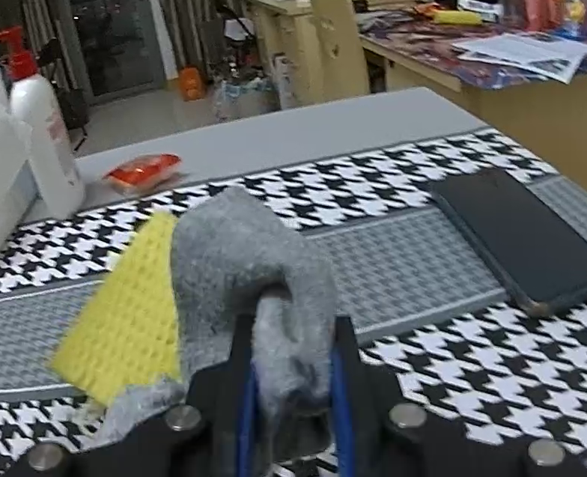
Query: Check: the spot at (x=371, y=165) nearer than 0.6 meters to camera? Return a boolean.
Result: true
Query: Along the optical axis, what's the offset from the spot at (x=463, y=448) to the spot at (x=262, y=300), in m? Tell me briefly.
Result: Roughly 0.052 meters.
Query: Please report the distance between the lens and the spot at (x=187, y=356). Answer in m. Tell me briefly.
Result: Its depth is about 0.136 meters.
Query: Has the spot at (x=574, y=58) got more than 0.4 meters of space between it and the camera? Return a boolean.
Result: true
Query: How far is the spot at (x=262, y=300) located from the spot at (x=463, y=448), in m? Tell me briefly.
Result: That's roughly 0.066 meters.
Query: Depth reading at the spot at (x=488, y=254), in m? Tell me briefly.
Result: 0.284 meters or so.
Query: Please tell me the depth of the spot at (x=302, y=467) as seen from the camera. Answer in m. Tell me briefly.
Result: 0.196 meters or so.
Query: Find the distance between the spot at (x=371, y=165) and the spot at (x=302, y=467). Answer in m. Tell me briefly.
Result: Estimated: 0.305 meters.
